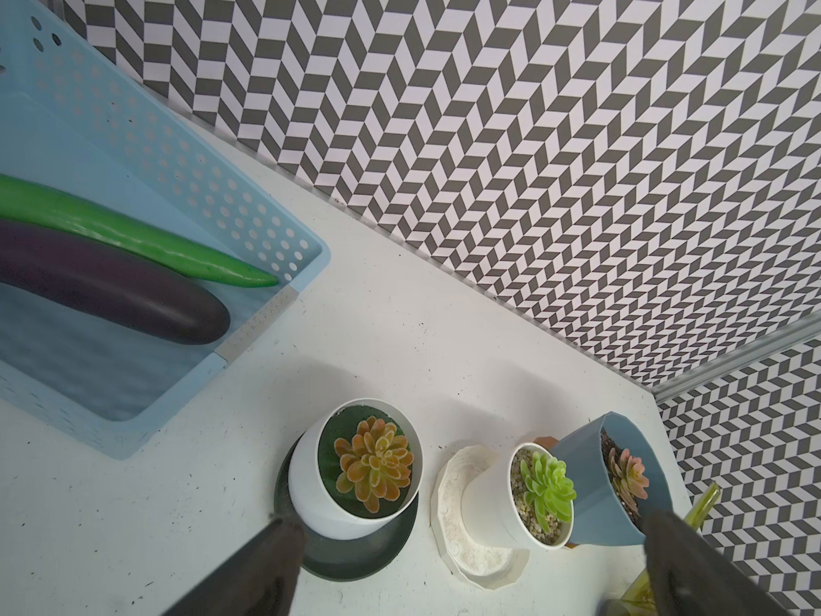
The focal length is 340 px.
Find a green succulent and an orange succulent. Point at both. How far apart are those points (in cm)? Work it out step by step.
Green succulent: pixel (550, 495), depth ≈ 33.6 cm
Orange succulent: pixel (376, 458), depth ≈ 26.6 cm
Difference across the image ≈ 16.6 cm
Depth difference = 33.6 − 26.6 = 7.0 cm
Total distance = √(difference across the image² + depth difference²) = √(16.6² + 7.0²) = 18.0 cm
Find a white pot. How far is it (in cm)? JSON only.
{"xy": [492, 522], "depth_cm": 33.7}
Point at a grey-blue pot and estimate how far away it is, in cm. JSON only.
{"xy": [602, 524], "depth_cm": 39.4}
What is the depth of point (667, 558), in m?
0.083
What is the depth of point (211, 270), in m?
0.321
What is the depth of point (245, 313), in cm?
34.3
